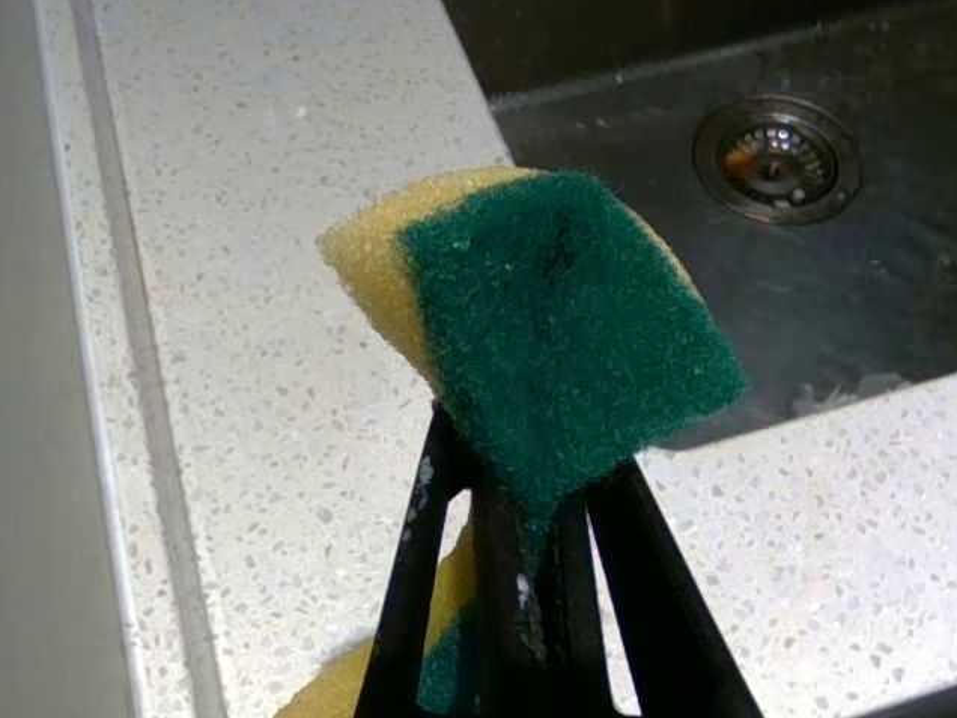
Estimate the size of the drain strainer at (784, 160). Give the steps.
Real size ≈ 11.2 cm
Endpoints: (694, 160), (858, 160)
Size in pixels = 858 - 694 = 164 px
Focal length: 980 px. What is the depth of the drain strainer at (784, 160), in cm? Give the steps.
Depth = focal length · real size / size in pixels = 980 · 11.2 / 164 = 66.9 cm
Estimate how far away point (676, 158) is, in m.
0.673
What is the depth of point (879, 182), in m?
0.660
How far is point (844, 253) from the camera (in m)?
0.635
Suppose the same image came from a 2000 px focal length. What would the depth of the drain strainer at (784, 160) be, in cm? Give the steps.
Depth = focal length · real size / size in pixels = 2000 · 11.2 / 164 = 136.6 cm
